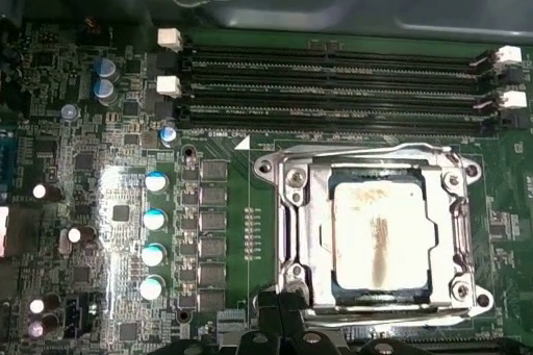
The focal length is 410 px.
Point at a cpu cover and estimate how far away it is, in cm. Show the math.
Location: (299, 211)
Endpoints: (279, 237), (470, 233)
Size in pixels = √((470 - 279)² + (237 - 233)²) = 191 px
Real size ≈ 8.2 cm
Distance from the camera = focal length · real size / size in pixels = 410 · 8.2 / 191 = 17.6 cm
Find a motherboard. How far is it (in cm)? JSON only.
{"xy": [79, 169], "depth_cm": 16.9}
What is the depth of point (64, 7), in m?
0.162
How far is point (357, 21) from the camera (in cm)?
18.2
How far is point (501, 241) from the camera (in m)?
0.182
